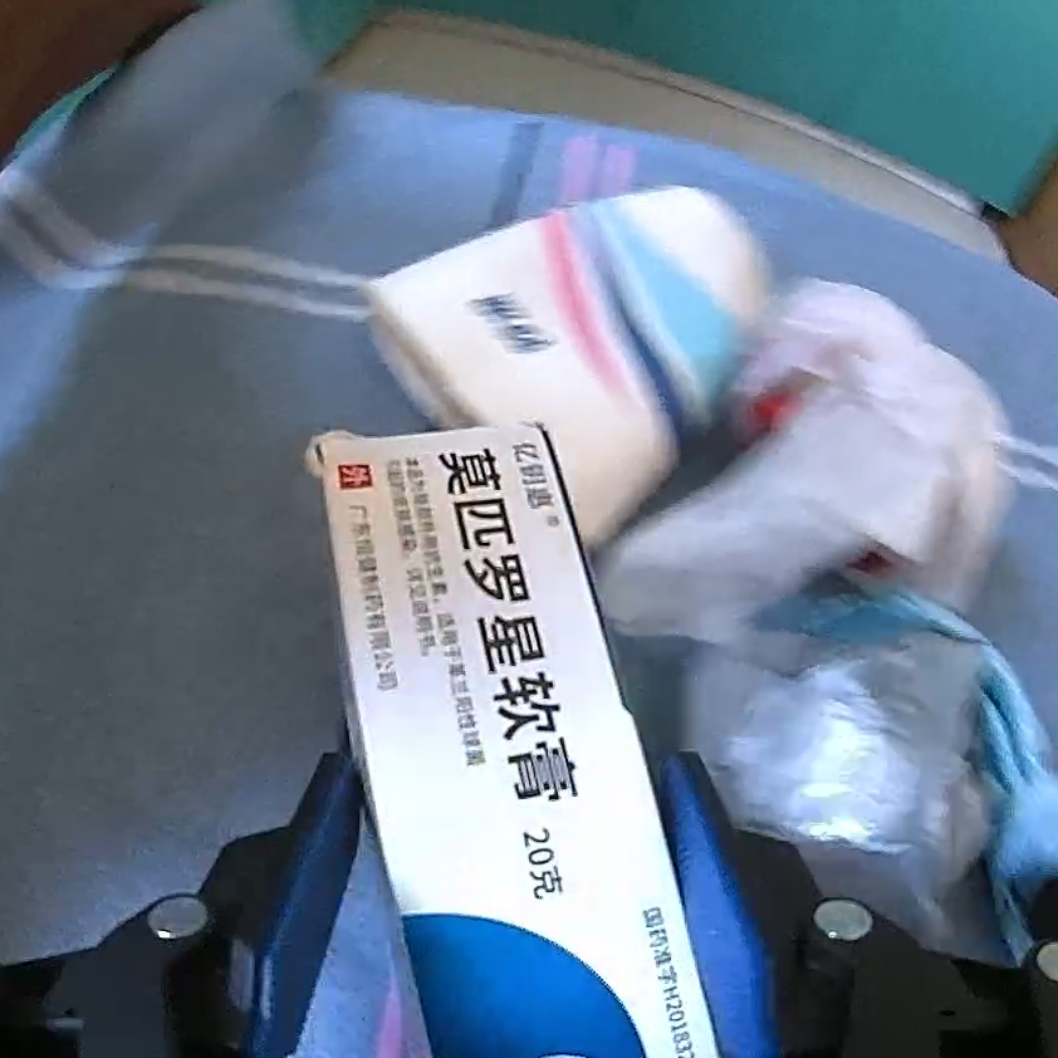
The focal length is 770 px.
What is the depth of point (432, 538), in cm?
11.0
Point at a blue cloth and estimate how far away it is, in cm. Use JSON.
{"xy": [24, 652], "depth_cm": 14.2}
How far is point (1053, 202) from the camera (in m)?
1.05
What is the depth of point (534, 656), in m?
0.10
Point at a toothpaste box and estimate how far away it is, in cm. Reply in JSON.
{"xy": [562, 1022], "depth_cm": 8.5}
